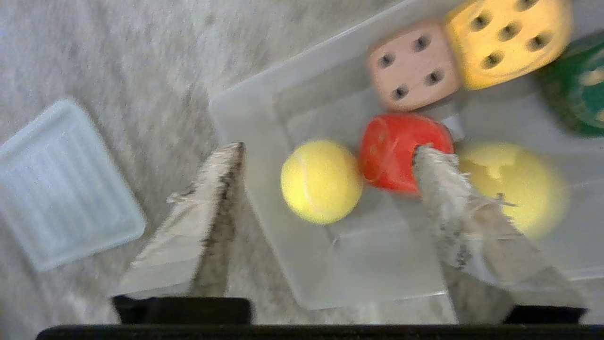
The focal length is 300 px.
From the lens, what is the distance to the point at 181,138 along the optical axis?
33.9 centimetres

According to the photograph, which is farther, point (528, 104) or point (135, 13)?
point (135, 13)

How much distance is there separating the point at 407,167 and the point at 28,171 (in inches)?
21.55

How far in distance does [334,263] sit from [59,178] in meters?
0.416

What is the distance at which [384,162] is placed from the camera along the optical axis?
0.214 meters

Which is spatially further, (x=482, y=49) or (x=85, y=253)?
(x=85, y=253)

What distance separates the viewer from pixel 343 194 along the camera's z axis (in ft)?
0.747

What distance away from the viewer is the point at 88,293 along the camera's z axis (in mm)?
494

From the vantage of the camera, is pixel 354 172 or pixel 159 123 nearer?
pixel 354 172

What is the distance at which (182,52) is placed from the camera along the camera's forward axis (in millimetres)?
309

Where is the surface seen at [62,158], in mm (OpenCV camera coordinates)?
(-334, -20, 420)

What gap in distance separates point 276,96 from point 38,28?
1.083 feet

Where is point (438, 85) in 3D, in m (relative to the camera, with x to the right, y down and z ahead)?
(0.087, -0.055, 0.190)

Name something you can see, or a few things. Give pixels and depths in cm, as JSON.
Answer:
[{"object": "dark green die", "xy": [581, 90], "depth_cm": 16.5}, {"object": "balls", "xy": [321, 181], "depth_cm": 22.6}, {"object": "red die", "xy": [396, 146], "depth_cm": 20.9}]

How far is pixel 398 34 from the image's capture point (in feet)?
0.631

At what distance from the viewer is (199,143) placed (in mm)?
332

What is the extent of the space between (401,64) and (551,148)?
0.131 m

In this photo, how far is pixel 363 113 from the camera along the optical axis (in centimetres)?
26.1
